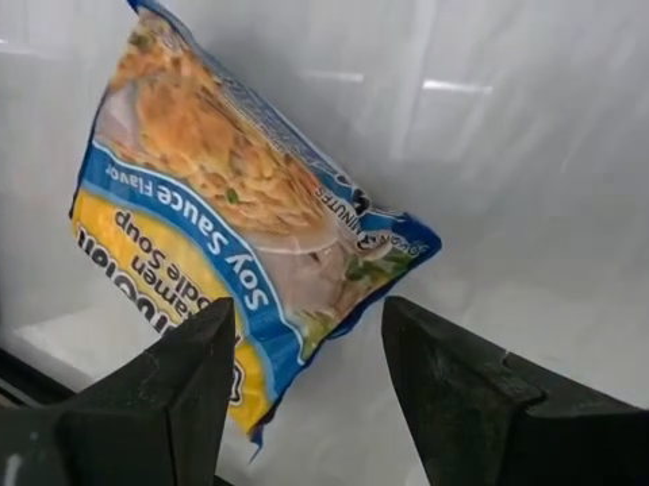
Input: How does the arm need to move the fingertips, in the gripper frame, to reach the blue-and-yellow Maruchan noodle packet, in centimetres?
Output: left 2.0 centimetres, up 2.2 centimetres and forward 3.5 centimetres
